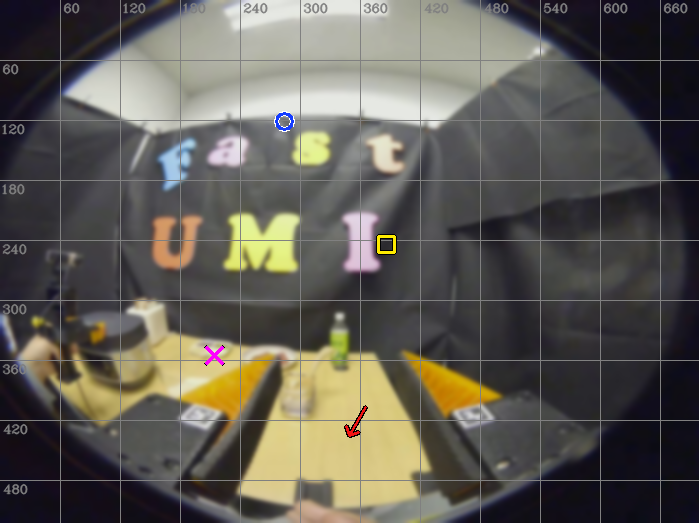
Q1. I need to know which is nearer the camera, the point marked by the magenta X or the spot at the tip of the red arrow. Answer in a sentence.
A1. The spot at the tip of the red arrow is in front.

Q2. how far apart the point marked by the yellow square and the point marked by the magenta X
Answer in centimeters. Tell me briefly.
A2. Close to 90.6 cm.

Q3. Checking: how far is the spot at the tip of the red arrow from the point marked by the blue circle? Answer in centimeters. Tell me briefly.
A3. Approximately 157.3 cm.

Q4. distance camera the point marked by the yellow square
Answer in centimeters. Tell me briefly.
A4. Roughly 105.9 cm from the viewpoint.

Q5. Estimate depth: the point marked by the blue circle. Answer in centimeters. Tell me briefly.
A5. 107.9 cm from the camera.

